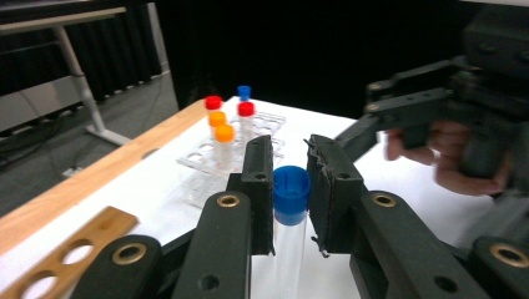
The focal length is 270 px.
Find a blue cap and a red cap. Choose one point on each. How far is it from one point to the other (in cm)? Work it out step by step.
Blue cap: pixel (291, 176), depth ≈ 9.4 cm
Red cap: pixel (247, 109), depth ≈ 31.5 cm
Offset in the image plane ≈ 6.4 cm
Depth offset = 31.5 - 9.4 = 22.1 cm
Straight-line distance = √(offset in the image plane² + depth offset²) = √(6.4² + 22.1²) = 23.0 cm
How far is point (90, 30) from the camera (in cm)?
192.2
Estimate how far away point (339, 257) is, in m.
0.293
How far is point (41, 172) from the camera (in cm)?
143.2
